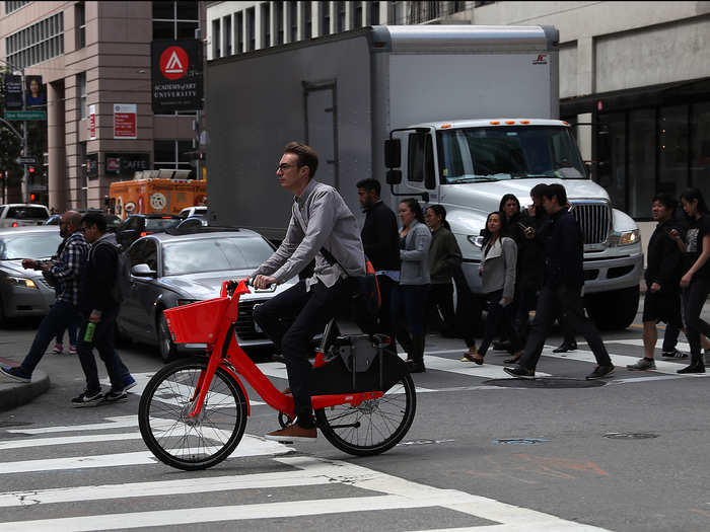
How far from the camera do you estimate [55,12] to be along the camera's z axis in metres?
76.2

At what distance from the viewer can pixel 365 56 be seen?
1686cm

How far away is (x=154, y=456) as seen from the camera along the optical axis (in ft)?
27.0

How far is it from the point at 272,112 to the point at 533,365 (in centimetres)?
828

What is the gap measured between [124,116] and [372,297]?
59.1 meters

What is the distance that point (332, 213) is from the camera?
25.8ft

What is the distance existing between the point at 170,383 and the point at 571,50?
29.0 m

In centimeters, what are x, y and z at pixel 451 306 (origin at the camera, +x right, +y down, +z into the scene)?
(100, 42, 1365)

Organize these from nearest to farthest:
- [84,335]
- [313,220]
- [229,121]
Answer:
[313,220]
[84,335]
[229,121]

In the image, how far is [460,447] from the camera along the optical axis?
859 centimetres

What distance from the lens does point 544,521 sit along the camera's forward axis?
629cm

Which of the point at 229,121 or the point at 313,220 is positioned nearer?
the point at 313,220

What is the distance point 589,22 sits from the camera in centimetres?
3406

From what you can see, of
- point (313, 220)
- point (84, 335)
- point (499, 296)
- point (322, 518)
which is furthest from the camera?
point (499, 296)

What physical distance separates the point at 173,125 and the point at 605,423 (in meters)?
59.9

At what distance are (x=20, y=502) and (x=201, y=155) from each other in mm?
37242

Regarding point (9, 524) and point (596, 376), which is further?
point (596, 376)

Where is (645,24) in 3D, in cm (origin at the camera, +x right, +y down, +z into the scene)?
(701, -582, 3184)

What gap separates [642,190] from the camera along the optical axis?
33.1 m

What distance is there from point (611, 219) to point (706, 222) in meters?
4.11

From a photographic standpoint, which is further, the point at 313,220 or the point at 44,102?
the point at 44,102

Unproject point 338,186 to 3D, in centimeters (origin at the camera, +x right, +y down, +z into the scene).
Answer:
(-22, -105, 1758)

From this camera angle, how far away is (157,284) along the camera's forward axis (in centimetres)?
1490
